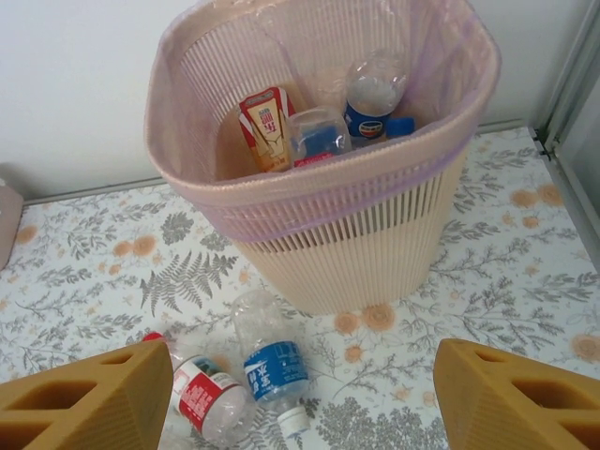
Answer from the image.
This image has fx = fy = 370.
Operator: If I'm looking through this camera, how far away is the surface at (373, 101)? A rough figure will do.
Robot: About 0.39 meters.
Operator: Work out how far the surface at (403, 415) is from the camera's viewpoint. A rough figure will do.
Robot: About 0.40 meters.
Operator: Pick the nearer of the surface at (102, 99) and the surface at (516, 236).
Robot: The surface at (516, 236).
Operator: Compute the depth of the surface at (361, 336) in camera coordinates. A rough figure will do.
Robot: About 0.45 meters.
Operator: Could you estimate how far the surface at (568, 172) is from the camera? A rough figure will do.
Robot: About 0.52 meters.
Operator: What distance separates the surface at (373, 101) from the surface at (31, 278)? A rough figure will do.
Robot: About 0.62 meters.
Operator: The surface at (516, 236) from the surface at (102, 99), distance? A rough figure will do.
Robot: About 0.63 meters.
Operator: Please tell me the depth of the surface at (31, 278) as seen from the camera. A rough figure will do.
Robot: About 0.62 meters.
